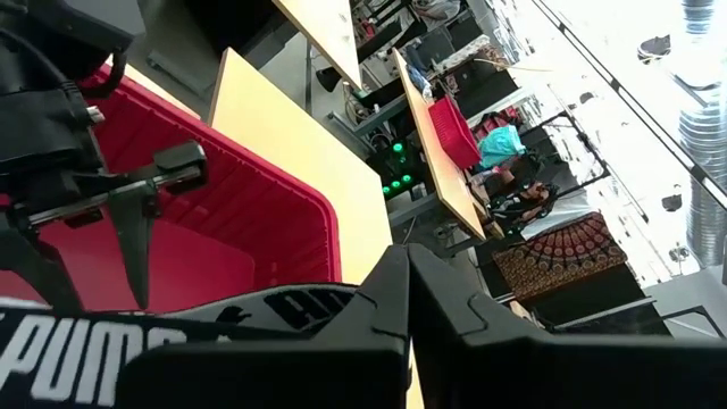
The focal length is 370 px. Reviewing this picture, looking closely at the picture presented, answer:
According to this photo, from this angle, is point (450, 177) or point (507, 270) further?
point (507, 270)

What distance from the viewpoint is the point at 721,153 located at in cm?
261.4

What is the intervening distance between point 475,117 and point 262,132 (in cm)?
330.0

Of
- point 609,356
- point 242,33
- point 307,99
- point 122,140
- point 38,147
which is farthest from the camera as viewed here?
point 307,99

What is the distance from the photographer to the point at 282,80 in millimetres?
3104

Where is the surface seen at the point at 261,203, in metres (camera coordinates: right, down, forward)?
(-0.163, -0.001, 0.612)

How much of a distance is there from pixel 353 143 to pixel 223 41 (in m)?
1.54

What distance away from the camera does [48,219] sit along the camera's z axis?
24.5cm

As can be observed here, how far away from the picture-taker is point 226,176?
0.56 metres

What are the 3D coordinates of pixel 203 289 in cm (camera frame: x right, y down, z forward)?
(-25.4, 13.7, 59.7)

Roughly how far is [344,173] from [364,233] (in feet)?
0.72

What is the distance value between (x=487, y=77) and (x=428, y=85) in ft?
2.96

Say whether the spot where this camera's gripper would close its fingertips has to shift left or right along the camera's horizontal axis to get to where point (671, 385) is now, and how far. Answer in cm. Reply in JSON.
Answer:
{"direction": "right", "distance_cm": 2.0}

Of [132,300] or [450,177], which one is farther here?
[450,177]

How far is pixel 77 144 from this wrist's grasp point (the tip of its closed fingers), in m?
0.22

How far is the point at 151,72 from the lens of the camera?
1779mm

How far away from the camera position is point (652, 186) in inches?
135.95

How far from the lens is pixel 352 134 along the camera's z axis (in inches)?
141.83

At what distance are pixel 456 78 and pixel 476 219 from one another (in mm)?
1767

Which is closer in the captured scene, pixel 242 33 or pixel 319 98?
pixel 242 33

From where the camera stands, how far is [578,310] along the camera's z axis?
3.58 metres

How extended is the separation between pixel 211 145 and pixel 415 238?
312.9 centimetres

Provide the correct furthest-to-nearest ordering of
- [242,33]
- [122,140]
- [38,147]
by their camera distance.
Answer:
1. [242,33]
2. [122,140]
3. [38,147]

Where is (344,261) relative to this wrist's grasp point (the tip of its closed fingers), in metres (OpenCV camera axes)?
(-0.052, 0.131, 0.862)

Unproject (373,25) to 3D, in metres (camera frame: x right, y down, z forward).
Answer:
(0.127, -1.812, 3.734)

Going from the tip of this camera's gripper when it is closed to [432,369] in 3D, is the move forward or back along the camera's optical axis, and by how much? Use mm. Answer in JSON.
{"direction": "back", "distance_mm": 32}

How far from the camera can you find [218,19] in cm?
227.4
